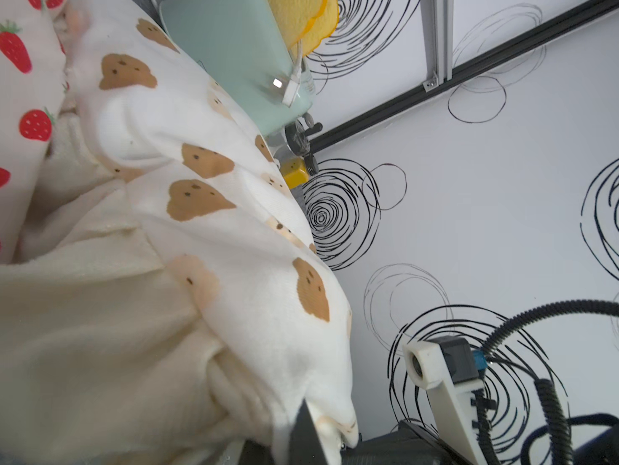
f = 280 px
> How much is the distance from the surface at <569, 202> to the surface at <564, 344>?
26.3 cm.
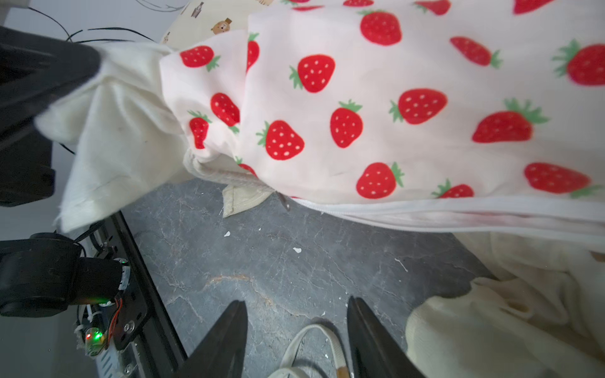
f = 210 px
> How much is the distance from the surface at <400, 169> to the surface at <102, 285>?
43.7 cm.
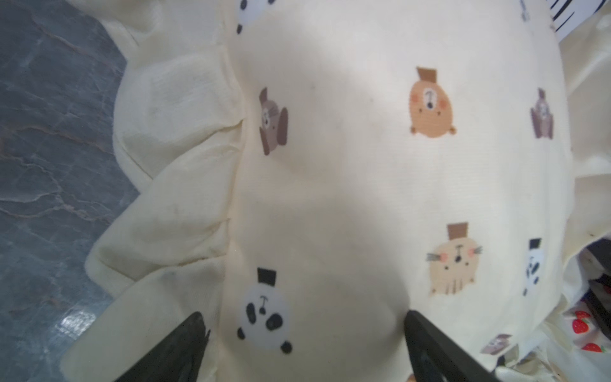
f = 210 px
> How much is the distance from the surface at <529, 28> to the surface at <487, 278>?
12.3 cm.
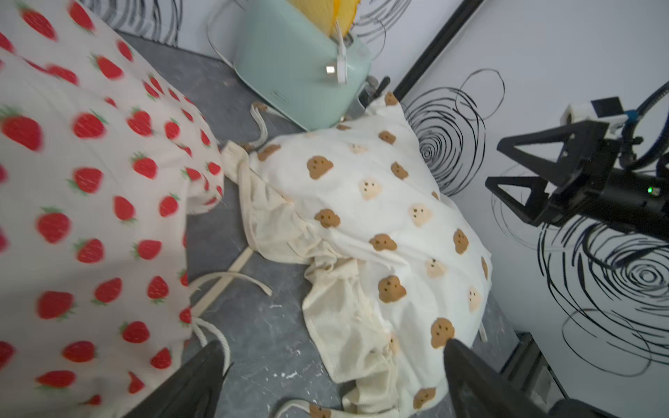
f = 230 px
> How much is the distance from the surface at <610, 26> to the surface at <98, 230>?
81.9 cm.
